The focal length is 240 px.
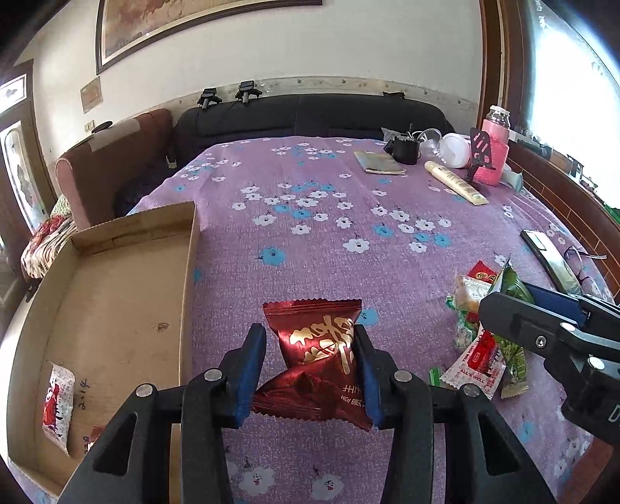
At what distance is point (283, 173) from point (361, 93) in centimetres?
140.1

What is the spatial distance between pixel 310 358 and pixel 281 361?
2.66 inches

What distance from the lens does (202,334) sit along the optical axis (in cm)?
16.8

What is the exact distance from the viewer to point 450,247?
0.788 feet

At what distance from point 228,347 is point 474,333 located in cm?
18.3

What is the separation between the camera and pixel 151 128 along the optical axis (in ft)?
3.67

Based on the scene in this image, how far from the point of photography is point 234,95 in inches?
49.69

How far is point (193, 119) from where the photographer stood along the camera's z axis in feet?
3.90

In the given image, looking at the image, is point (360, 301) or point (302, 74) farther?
point (302, 74)

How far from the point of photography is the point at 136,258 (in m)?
0.22

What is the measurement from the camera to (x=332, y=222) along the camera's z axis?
0.893ft

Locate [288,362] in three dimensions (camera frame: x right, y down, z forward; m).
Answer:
(-0.008, 0.041, 0.097)

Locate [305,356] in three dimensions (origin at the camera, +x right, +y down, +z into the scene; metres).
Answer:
(0.000, 0.038, 0.096)

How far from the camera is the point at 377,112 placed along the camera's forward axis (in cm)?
117.6

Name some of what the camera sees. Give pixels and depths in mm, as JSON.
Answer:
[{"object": "cardboard box", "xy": [116, 310], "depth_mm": 172}, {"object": "dark red packet", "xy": [316, 357], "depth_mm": 95}]

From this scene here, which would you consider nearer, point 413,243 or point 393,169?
point 413,243

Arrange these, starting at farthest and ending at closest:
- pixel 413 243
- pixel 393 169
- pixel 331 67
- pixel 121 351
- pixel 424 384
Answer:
pixel 331 67 > pixel 393 169 > pixel 413 243 > pixel 121 351 > pixel 424 384

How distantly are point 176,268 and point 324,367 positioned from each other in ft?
0.63
